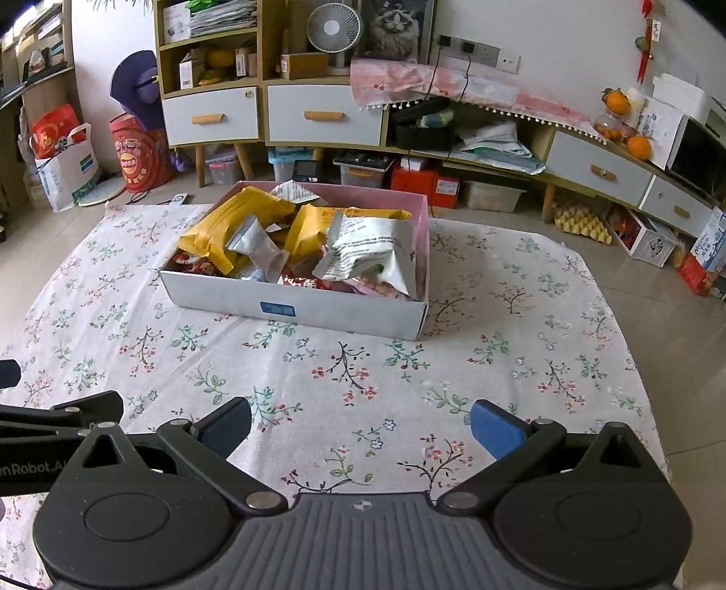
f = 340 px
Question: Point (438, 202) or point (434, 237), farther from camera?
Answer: point (438, 202)

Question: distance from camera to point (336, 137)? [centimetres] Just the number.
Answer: 94.3

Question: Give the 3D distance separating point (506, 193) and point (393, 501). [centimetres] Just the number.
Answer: 121.8

